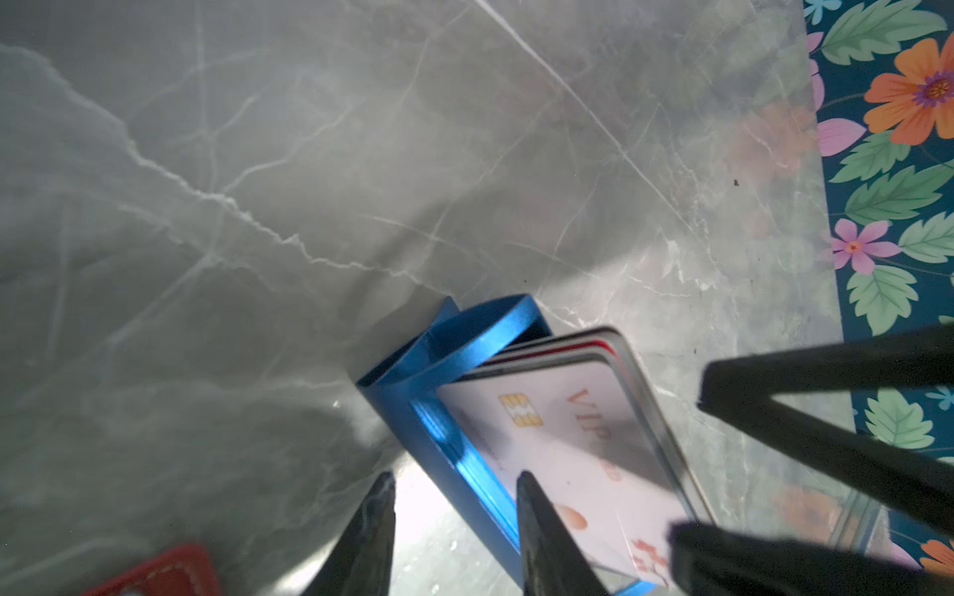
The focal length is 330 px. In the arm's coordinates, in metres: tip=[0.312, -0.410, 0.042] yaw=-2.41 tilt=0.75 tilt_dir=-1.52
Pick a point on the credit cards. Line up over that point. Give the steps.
Credit cards: pixel (568, 437)
Spot straight below the gripper: (456, 478)
Error right in the picture: about 0.018 m
Error up in the picture: about 0.016 m
Picture right, in the arm's axes = (cos(yaw), sin(yaw)) = (cos(-2.41), sin(-2.41)) = (-0.744, -0.668)
Picture up, in the arm's axes = (-sin(yaw), cos(yaw)) = (0.668, -0.744)
Move = error right * picture right + error up * picture up = 0.018 * (-0.744, -0.668) + 0.016 * (0.668, -0.744) = (-0.003, -0.024) m
New position = tip + move = (0.312, -0.410) + (-0.003, -0.024) = (0.309, -0.434) m
Length of the move = sqrt((-0.003)^2 + (-0.024)^2) = 0.024 m
Lined up to begin with (within 0.02 m)? 0.024 >= 0.02, so no
